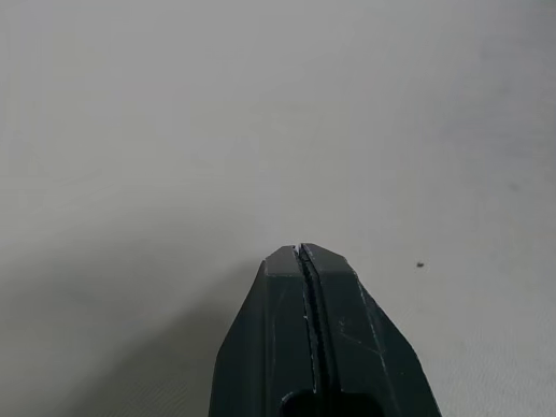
**Straight-line distance, the spot at pixel [114, 307] to the spot at pixel [58, 257], in mm? Leave out the unit.**
24

**Check: the spot at pixel [405, 304] nearer than 200 mm to camera? True or false?**
True.

**Where along the depth axis is the spot at pixel [114, 239], counting from the camera, in mm? Leave out the unit.**
115

**What is the Euclidean distance between the spot at pixel [405, 304] and the spot at pixel [114, 239], in mm? Leave out the unit.**
79

**If you stretched a string from the spot at pixel [518, 344] straight to the spot at pixel [159, 286], how long would it be, in mm? Leave out the unit.**
90

**Is the spot at pixel [200, 287] more than 70 mm from where the picture was taken? True or false?**
True.

**Can you tell how far the spot at pixel [114, 307] is from the camera, in mm? Leave out the unit.**
101

